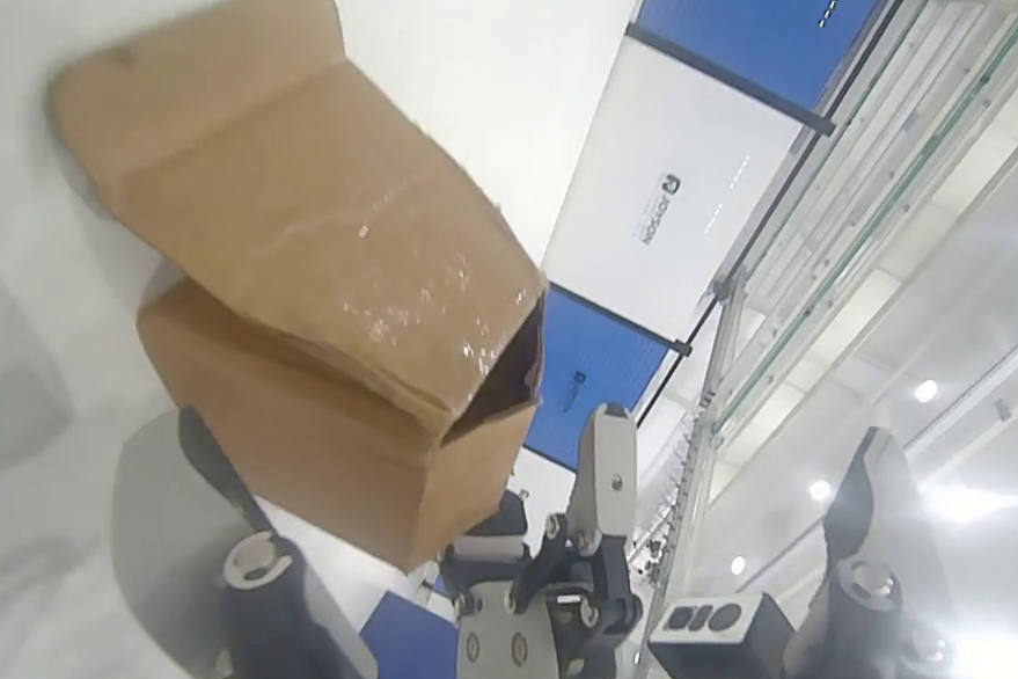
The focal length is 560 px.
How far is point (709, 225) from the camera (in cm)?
299.3
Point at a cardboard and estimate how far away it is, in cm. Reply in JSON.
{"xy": [228, 133], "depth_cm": 11.8}
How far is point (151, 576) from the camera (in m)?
0.082
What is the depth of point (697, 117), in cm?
270.5
